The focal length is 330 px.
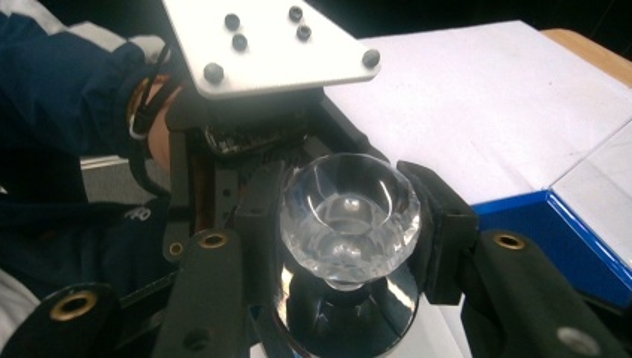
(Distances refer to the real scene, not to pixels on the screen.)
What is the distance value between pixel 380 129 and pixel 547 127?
171 mm

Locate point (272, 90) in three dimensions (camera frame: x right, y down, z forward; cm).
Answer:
(-1.3, -2.8, 10.1)

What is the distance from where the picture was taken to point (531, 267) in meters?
0.061

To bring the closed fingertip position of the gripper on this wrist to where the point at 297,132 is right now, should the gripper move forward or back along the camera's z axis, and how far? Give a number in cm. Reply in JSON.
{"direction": "forward", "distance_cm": 3.8}

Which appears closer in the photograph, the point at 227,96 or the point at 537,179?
the point at 227,96

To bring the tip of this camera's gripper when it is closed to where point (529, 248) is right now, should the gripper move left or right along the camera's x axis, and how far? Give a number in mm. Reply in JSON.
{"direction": "right", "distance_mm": 36}

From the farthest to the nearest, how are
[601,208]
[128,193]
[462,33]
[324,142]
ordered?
[128,193], [462,33], [601,208], [324,142]

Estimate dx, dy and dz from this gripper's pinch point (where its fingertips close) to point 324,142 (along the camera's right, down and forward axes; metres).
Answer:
(-0.005, -0.024, 0.045)

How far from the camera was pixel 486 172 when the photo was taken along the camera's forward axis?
0.285 m

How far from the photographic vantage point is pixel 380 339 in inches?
3.17

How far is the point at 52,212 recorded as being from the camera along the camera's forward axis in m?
0.284

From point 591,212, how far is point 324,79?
0.269 m

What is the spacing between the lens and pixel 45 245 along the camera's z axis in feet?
0.892

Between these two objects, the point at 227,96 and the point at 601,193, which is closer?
the point at 227,96

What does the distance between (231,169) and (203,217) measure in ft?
0.081

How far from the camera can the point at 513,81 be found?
386 mm

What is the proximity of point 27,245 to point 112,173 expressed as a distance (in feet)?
3.586

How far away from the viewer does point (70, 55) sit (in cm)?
21.8

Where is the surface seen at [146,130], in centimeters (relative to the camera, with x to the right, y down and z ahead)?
(-10.1, -2.9, 19.4)

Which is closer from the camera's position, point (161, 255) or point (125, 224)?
point (161, 255)

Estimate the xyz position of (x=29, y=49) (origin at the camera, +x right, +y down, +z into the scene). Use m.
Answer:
(-0.194, -0.087, 0.219)

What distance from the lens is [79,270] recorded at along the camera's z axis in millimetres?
251

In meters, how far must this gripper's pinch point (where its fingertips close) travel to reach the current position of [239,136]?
0.055

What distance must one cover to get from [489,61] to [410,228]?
0.427m

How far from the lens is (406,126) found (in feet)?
1.077

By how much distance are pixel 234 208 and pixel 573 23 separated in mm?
1526

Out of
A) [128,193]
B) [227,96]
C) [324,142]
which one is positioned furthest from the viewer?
[128,193]
